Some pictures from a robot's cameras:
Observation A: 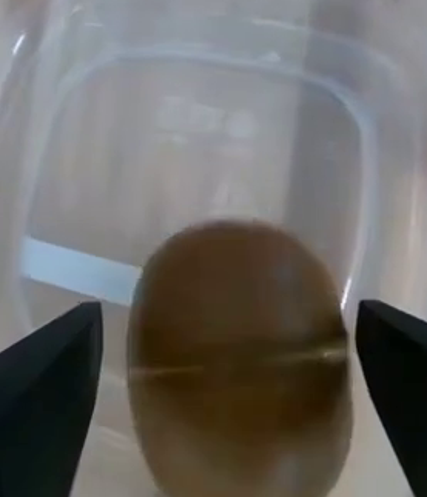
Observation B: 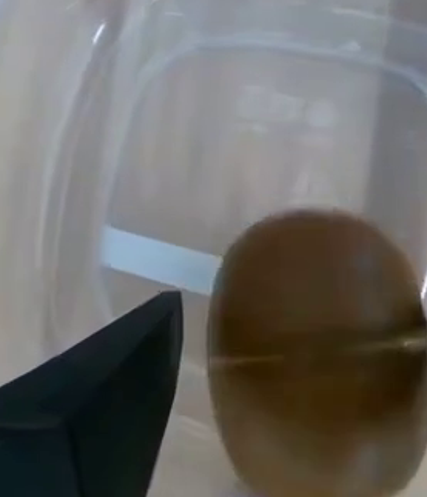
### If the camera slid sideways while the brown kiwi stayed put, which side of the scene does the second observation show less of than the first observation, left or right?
right

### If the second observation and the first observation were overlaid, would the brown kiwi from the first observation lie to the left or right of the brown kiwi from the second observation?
left

